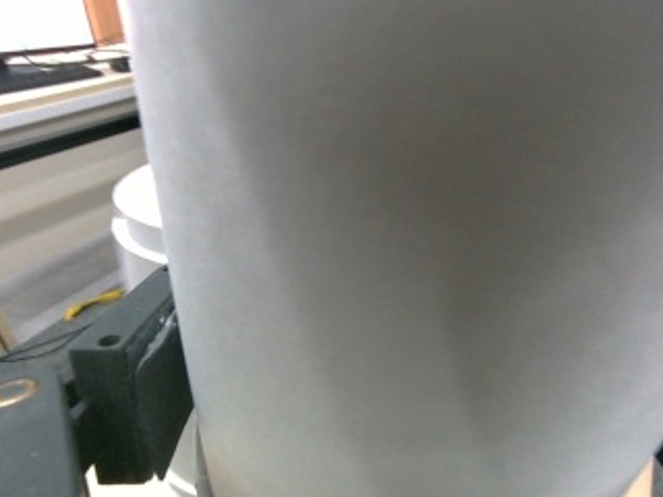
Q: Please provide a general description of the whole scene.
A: A large, smooth grey object fills most of the view, very close to the camera, with a black gripper part at the lower left. Behind it are a white rounded object and a light-coloured desk with dark items on it. A small yellow item and some dark cables are visible lower down on the left.
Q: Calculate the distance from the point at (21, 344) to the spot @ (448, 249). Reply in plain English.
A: About 179 cm.
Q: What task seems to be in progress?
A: Apparently grasping or handling an object.
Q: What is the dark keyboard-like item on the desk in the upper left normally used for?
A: Most likely typing on a computer.
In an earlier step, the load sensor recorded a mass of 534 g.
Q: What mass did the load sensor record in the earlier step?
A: 534 g
